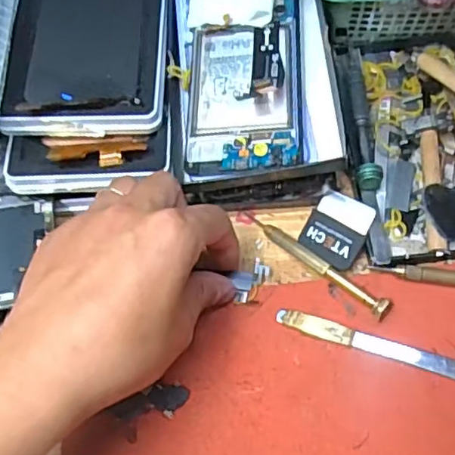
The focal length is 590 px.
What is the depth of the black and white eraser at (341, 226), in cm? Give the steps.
Endpoints: (353, 198), (322, 259)
True span ~ 4.2 cm
Span in the image = sqrt((353 - 322)**2 + (259 - 198)**2) = 68 px
Distance = focal length * true span / span in the image = 590 * 4.2 / 68 = 36.4 cm
